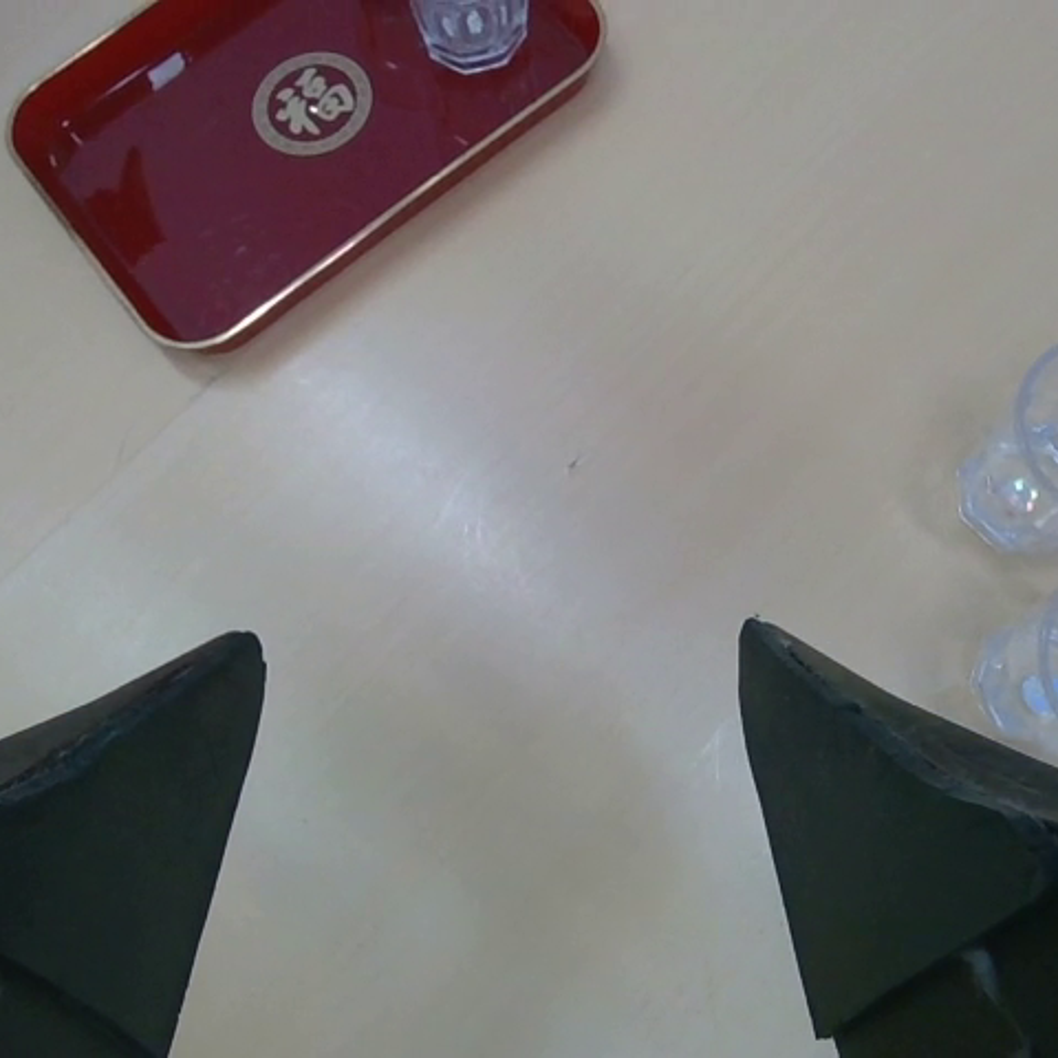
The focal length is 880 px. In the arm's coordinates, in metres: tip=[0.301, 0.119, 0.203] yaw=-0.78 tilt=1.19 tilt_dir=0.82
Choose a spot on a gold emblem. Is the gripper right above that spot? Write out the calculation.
Gold emblem: at (316, 98)
Where the gripper would land: (552, 737)
Error right in the picture ≈ -0.102 m
Error up in the picture ≈ 0.283 m
Picture right, in the arm's axes = (cos(yaw), sin(yaw)) = (cos(-0.78), sin(-0.78)) = (0.711, -0.703)
Picture up, in the arm's axes = (-sin(yaw), cos(yaw)) = (0.703, 0.711)
Move = error right × picture right + error up × picture up = -0.102 × (0.711, -0.703) + 0.283 × (0.703, 0.711) = (0.126, 0.273) m
Goal = tip + move = (0.301, 0.119) + (0.126, 0.273) = (0.427, 0.392) m
Distance to move = √(0.126² + 0.273²) = 0.301 m
Lined up (within 0.02 m)? 0.301 ≥ 0.02, so no
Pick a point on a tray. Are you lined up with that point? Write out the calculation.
Tray: at (223, 148)
Where the gripper would land: (552, 737)
Error right in the picture ≈ -0.144 m
Error up in the picture ≈ 0.259 m
Picture right, in the arm's axes = (cos(yaw), sin(yaw)) = (cos(-0.78), sin(-0.78)) = (0.711, -0.703)
Picture up, in the arm's axes = (-sin(yaw), cos(yaw)) = (0.703, 0.711)
Move = error right × picture right + error up × picture up = -0.144 × (0.711, -0.703) + 0.259 × (0.703, 0.711) = (0.080, 0.285) m
Goal = tip + move = (0.301, 0.119) + (0.080, 0.285) = (0.381, 0.404) m
Distance to move = √(0.080² + 0.285²) = 0.296 m
Lined up (within 0.02 m)? 0.296 ≥ 0.02, so no
